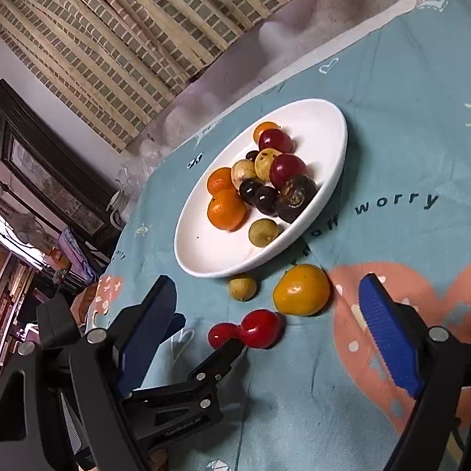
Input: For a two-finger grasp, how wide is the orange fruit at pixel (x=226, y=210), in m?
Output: 0.043 m
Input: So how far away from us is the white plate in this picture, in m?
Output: 0.332 m
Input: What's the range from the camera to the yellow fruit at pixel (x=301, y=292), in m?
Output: 0.183 m
